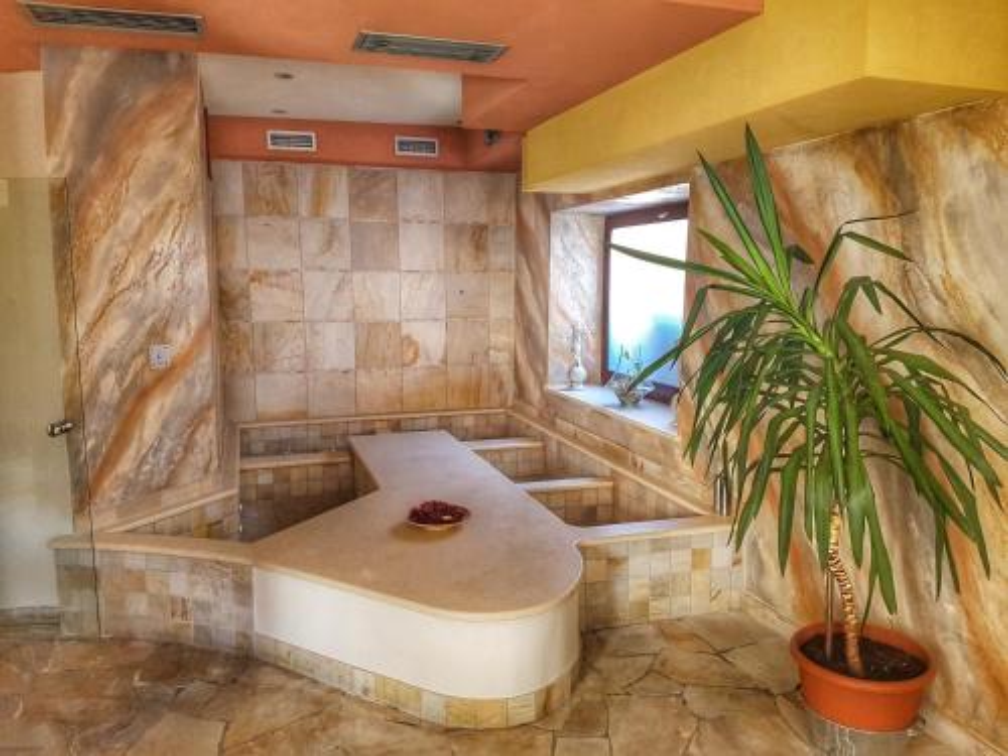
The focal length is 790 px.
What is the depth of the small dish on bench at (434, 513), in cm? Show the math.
Edge pixels: (407, 515), (470, 515)
Actual span: about 27.0 cm
Span in the image = 470 - 407 = 63 px
Depth = focal length * actual span / span in the image = 790 * 27.0 / 63 = 338.6 cm
